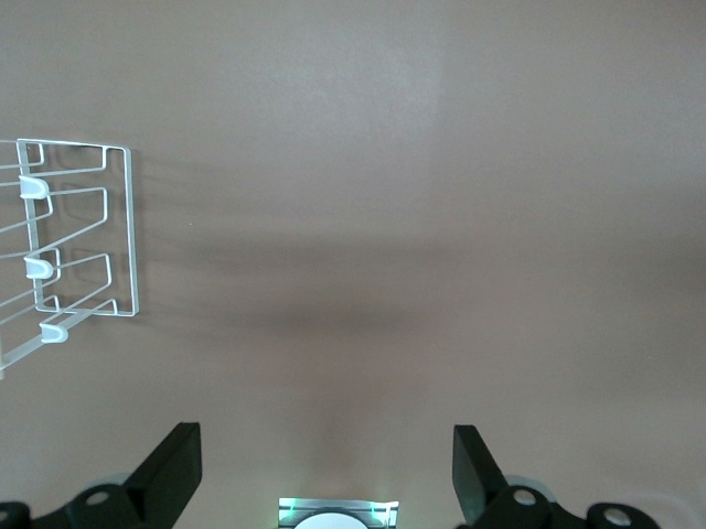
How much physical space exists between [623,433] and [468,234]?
1.406 ft

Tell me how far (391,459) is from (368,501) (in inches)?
3.63

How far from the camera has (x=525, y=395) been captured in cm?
65.3

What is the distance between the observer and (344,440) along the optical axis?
0.67 m

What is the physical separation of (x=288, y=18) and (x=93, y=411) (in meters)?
0.62

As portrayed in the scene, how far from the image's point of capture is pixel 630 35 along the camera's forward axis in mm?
513

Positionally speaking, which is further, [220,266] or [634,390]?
[634,390]

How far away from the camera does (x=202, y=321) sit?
23.81 inches

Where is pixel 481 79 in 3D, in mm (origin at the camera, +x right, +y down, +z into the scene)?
(154, -233, 523)

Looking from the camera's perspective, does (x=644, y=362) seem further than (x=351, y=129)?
Yes

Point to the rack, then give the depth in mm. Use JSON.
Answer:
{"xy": [129, 233], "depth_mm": 565}

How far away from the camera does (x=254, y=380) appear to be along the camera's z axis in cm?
63.4

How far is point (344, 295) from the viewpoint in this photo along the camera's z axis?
599 mm

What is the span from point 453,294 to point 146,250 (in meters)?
0.43

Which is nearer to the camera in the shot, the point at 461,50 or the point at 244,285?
the point at 461,50

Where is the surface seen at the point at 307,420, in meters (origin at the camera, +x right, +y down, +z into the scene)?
(-0.076, 0.232, 0.655)

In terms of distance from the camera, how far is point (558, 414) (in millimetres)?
665

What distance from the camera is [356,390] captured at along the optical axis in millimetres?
643
